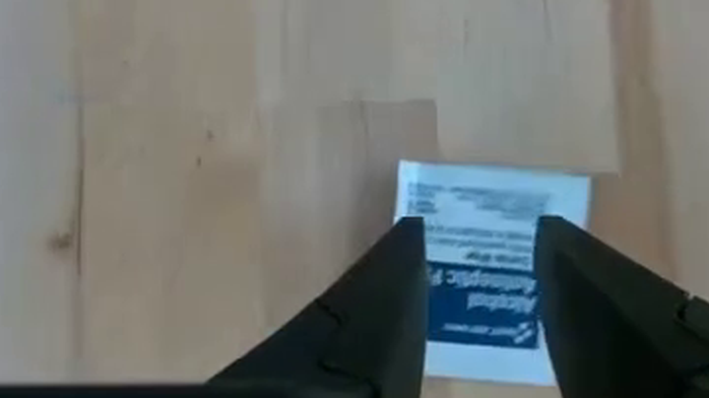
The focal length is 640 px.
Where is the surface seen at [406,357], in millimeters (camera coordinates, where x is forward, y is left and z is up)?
(75, -6, -18)

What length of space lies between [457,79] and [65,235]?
103mm

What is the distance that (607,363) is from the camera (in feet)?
0.259

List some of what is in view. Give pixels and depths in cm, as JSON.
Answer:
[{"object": "lone white packet", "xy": [493, 270], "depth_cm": 15.1}]

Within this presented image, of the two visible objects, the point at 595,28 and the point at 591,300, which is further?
the point at 595,28

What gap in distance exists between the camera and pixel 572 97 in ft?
0.488

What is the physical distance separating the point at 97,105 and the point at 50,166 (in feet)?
0.062

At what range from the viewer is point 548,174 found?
15.0 centimetres

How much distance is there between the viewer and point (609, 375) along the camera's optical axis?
0.257 feet

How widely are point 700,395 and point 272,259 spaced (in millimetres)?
114

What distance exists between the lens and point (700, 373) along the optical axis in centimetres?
5.9

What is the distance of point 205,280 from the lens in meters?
0.162

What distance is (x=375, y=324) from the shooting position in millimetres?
71

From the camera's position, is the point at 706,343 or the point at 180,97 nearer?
the point at 706,343

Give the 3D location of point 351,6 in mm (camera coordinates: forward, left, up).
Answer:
(156, 1, 47)

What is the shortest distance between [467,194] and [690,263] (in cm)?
5.5

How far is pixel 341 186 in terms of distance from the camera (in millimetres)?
157

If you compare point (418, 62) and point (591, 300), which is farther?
point (418, 62)
